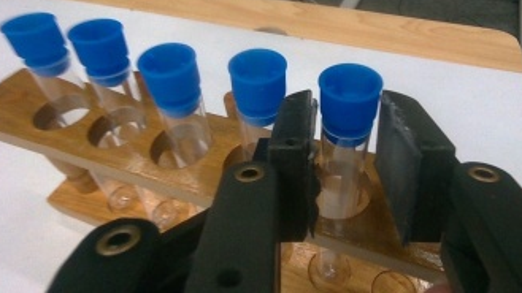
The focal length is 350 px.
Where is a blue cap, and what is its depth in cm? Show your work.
Position in the image: (257, 67)
Edges: (232, 87), (284, 87)
Span in the image = 284 - 232 = 52 px
Physical span ≈ 1.4 cm
Distance from the camera = focal length × physical span / span in the image = 350 × 1.4 / 52 = 9.4 cm
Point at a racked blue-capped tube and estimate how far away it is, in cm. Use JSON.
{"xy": [30, 30], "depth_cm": 11.5}
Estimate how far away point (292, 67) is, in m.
0.29
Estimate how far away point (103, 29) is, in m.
0.12
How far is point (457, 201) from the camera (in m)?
0.07
